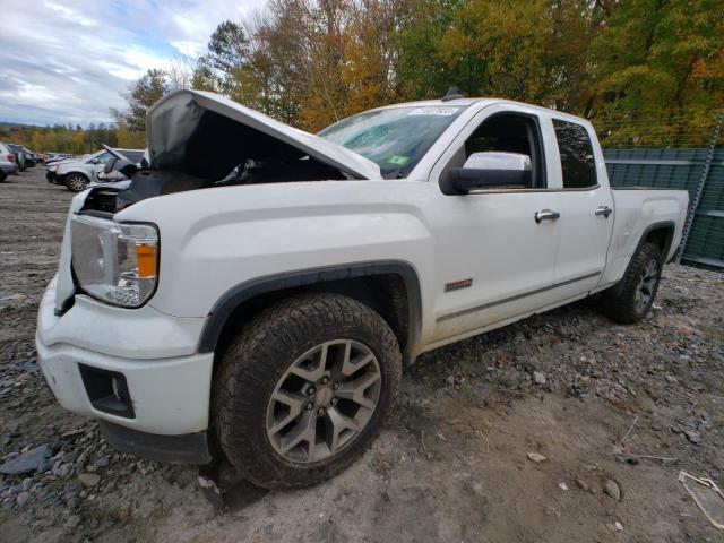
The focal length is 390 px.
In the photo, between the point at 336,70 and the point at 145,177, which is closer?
the point at 145,177

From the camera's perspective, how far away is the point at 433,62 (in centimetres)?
1590

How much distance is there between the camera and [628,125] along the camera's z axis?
12.1 metres

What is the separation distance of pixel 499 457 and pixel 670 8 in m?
16.7

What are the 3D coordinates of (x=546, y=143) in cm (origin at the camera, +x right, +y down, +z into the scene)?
(128, -89, 269)

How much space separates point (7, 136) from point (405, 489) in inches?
3837

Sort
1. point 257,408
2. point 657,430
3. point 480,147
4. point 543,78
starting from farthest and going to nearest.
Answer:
point 543,78
point 480,147
point 657,430
point 257,408

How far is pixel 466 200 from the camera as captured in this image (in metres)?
2.04

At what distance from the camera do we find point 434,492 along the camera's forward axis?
180 centimetres

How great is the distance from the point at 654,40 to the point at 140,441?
18.0 m

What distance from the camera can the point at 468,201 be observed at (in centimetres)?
204

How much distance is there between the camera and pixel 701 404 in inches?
104

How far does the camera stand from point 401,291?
1949mm

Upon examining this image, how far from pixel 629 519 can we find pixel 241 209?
2111 millimetres

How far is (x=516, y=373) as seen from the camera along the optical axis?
112 inches

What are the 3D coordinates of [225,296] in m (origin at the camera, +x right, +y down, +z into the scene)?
(-0.47, 0.09, 1.35)

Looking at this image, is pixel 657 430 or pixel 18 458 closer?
pixel 18 458

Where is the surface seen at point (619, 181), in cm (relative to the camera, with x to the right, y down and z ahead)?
(564, -197, 854)

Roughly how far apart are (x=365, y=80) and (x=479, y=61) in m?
4.89

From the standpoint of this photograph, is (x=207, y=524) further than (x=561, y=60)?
No

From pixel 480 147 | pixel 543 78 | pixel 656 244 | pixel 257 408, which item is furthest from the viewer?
pixel 543 78

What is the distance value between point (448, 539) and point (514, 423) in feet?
3.05

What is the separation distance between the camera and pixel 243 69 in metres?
25.3
